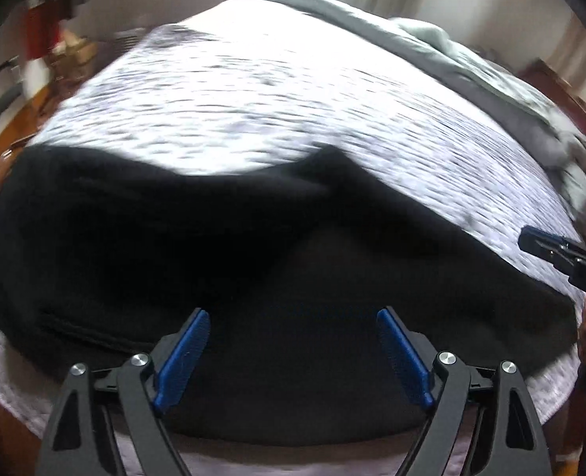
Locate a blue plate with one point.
I can't tell, because I don't see any blue plate.
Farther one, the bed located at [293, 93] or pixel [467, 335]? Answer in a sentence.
The bed located at [293, 93] is deeper.
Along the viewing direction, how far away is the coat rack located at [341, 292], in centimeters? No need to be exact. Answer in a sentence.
I don't see any coat rack in this image.
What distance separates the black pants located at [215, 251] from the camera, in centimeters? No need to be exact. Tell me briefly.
Estimated at 16 cm.
